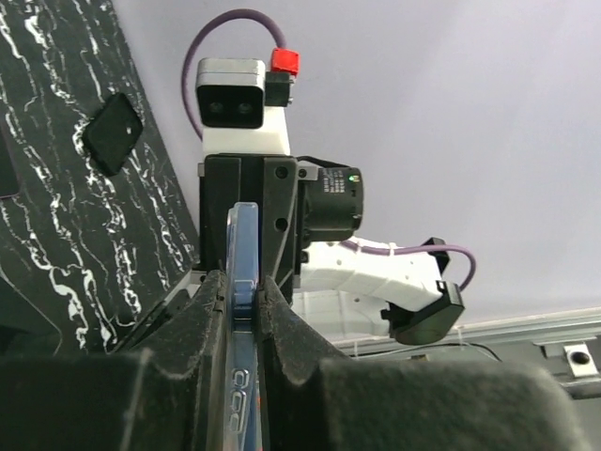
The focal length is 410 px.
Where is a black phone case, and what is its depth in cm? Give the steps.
Location: (113, 132)
Edge pixels: (93, 117), (132, 149)
Size in the image = sqrt((132 - 93)^2 + (149 - 117)^2) = 50 px
Real size: about 8.1 cm
Distance from the camera = focal length * real size / size in the image = 410 * 8.1 / 50 = 66.4 cm
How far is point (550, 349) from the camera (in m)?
0.72
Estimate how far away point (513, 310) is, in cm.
78.1
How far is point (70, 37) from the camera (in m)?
0.58
